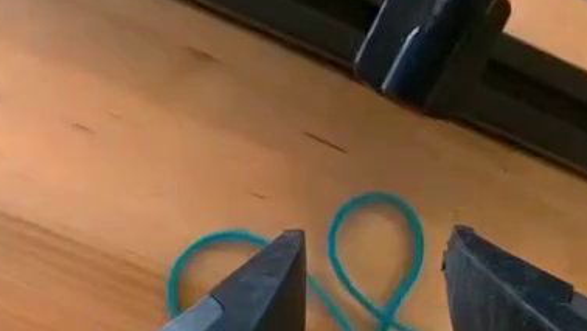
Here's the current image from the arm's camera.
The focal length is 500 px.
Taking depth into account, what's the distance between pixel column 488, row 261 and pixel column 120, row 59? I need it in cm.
9.7 cm.
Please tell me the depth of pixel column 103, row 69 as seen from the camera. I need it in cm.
12.8 cm.
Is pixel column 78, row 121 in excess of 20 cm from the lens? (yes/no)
No.
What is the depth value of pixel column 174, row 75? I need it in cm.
12.7 cm.
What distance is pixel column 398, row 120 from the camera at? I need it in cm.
12.6 cm.
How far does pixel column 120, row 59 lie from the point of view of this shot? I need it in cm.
12.7 cm.
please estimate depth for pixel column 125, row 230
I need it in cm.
12.9 cm.
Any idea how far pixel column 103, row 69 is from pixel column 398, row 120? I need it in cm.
7.4 cm.
